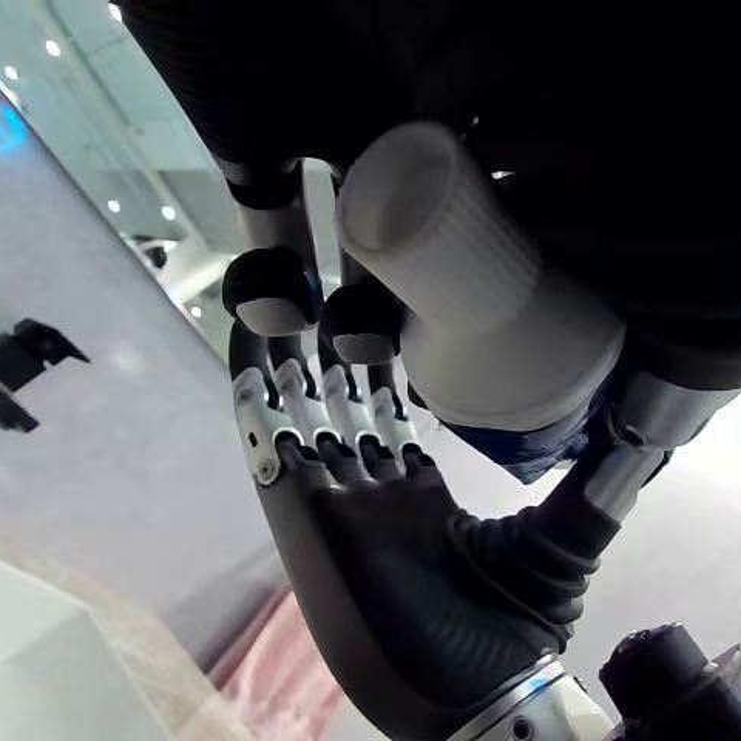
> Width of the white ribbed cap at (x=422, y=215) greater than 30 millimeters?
No.
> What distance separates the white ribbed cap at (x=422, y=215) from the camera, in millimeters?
60 millimeters.
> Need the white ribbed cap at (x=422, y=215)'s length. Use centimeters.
3.1 centimeters.
